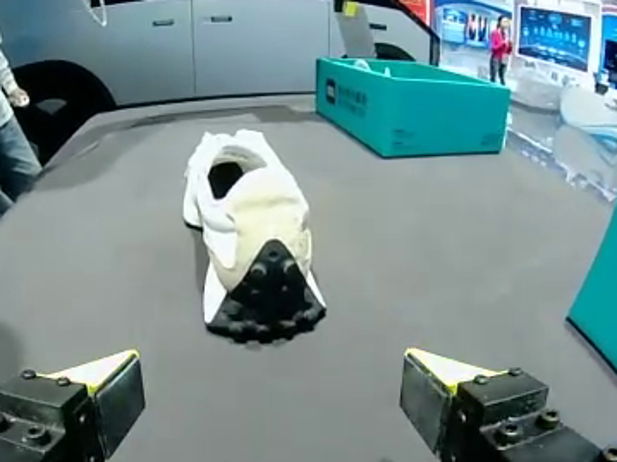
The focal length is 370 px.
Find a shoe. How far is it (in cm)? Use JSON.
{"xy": [253, 236], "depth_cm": 22.2}
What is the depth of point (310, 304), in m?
0.262
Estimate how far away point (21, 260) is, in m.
0.348
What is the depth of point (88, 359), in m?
0.237
